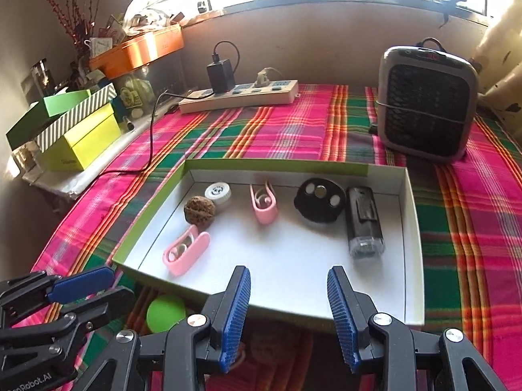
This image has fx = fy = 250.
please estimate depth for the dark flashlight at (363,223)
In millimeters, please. About 188 millimeters
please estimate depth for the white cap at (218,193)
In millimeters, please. About 239 millimeters
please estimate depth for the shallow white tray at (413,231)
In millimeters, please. About 168 millimeters
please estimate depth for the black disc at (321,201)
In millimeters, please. About 217 millimeters
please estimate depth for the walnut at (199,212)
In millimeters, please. About 218 millimeters
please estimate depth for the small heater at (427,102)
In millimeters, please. About 217 millimeters
